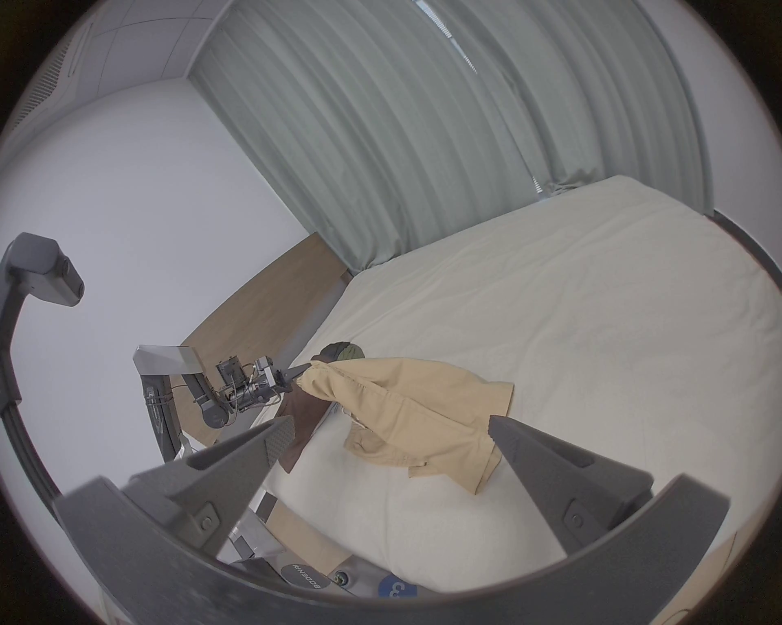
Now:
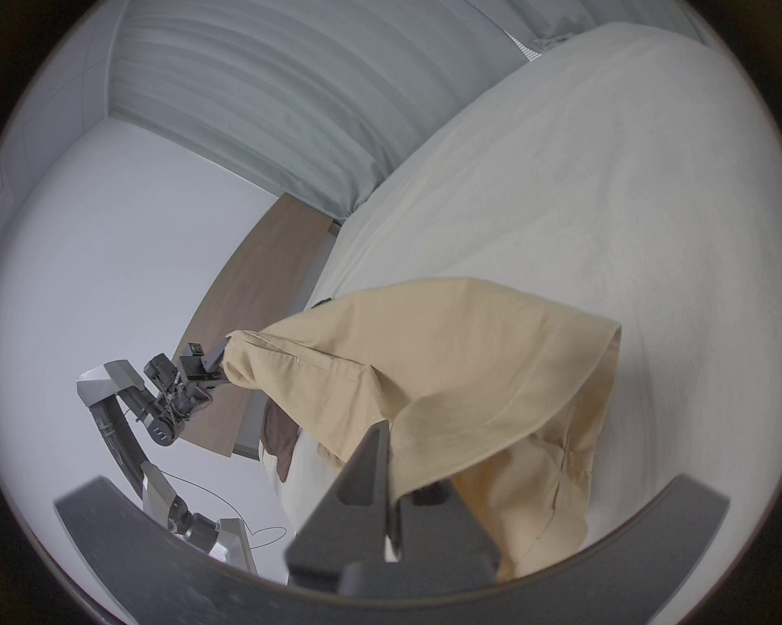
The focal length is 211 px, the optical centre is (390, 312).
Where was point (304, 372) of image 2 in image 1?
[369, 396]
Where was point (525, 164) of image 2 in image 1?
[501, 309]
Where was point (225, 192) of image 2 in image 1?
[267, 211]
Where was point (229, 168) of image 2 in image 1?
[275, 190]
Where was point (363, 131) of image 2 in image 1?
[398, 212]
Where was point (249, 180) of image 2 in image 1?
[288, 209]
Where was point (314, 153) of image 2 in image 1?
[354, 213]
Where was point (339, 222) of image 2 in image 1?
[352, 273]
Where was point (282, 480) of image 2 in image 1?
[287, 471]
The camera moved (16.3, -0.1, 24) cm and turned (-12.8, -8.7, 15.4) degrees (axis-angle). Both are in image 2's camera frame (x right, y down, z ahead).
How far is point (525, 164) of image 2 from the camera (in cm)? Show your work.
Same point in image 1: (501, 309)
Lens distortion: too large to triangulate
Estimated depth ≈ 23.7 cm
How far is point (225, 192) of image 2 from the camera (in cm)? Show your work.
Same point in image 1: (267, 211)
Lens distortion: too large to triangulate
Estimated depth ≈ 103.4 cm
